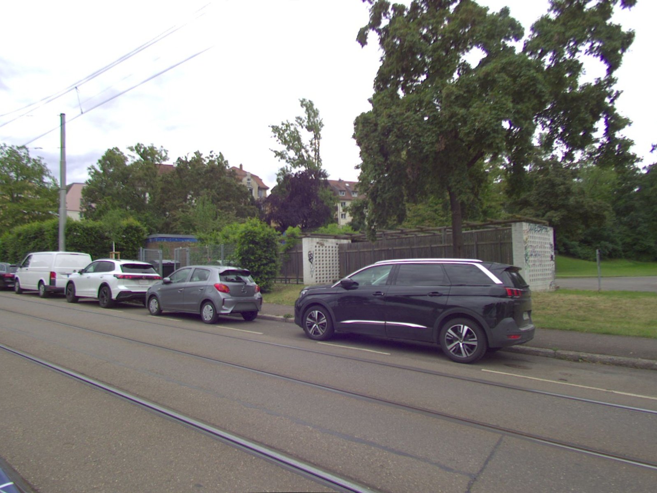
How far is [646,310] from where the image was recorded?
10.5 m

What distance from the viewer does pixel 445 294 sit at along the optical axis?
6.80m

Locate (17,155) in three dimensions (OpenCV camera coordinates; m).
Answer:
(-29.34, -8.31, 36.37)

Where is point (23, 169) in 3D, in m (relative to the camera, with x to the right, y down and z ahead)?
(-28.66, -7.03, 36.36)

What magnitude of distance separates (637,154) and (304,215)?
50013 millimetres

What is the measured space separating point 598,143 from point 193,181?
40.5 meters

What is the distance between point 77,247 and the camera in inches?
958

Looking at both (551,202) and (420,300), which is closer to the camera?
(420,300)

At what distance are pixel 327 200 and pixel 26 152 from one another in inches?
1783

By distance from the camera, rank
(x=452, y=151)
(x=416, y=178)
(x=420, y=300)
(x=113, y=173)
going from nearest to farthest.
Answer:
(x=420, y=300) < (x=452, y=151) < (x=416, y=178) < (x=113, y=173)

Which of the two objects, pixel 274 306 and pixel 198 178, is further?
pixel 198 178

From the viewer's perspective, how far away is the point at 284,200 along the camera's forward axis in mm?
61375

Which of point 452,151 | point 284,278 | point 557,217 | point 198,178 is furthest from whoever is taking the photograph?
point 198,178

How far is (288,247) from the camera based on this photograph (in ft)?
68.1

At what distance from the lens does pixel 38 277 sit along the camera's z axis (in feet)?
54.4

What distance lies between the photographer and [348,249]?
829 inches

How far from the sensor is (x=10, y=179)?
3501 cm

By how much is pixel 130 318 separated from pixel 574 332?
10512mm

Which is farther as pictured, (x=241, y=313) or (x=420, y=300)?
(x=241, y=313)

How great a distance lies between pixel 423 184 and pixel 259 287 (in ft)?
18.7

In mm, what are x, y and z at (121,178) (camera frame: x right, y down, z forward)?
(-27278, -8626, 51869)

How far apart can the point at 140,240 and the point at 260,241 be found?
14896 millimetres

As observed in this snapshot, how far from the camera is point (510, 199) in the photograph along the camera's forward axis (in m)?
12.8
